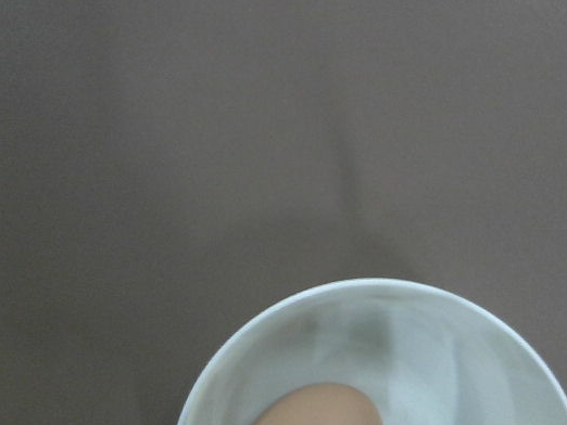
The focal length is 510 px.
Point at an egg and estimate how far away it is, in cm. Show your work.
Pixel: (329, 417)
Opposite edges: (259, 417), (380, 417)
Size in pixels = 380 − 259 = 121 px
Physical size ≈ 4.2 cm
Depth = focal length × physical size / size in pixels = 510 × 4.2 / 121 = 17.7 cm
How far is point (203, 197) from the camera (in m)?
0.197
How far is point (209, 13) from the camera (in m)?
0.202
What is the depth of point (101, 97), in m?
0.201
